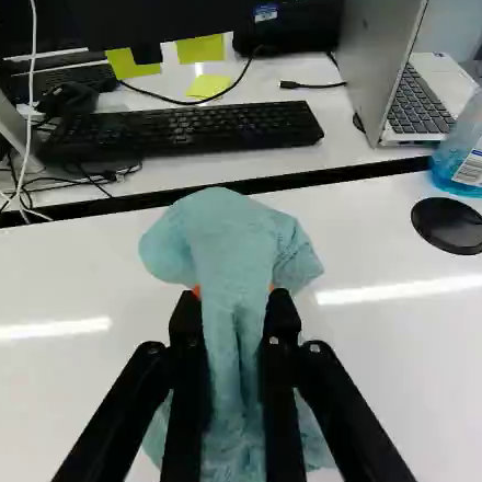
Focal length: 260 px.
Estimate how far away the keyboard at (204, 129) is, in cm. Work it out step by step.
Real span ≈ 42.8 cm
Endpoints: (45, 142), (317, 120)
Span in pixels = √((317 - 45)² + (142 - 120)²) = 273 px
Distance = focal length · real span / span in pixels = 260 · 42.8 / 273 = 40.8 cm
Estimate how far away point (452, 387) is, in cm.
22.1
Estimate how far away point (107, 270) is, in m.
0.310
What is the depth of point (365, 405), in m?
0.098
